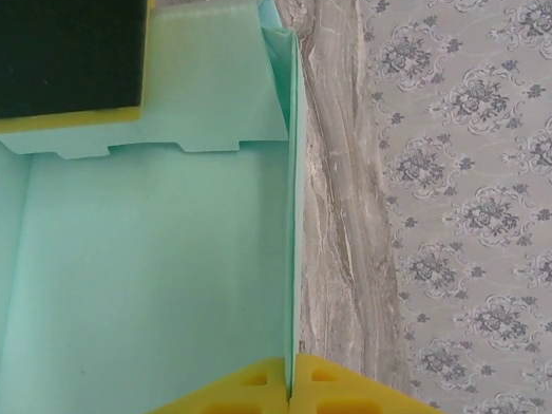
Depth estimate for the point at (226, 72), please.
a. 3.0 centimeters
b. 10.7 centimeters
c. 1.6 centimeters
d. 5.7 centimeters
b.
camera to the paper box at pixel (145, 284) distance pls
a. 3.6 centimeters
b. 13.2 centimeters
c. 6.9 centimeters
b.
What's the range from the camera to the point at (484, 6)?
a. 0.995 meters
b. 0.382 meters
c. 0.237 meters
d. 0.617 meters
b.
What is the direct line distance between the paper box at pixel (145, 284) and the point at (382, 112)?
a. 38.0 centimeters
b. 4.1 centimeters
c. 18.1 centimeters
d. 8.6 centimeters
a.
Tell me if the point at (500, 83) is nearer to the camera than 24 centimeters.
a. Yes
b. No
b.
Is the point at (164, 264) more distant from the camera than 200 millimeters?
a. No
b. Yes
a.
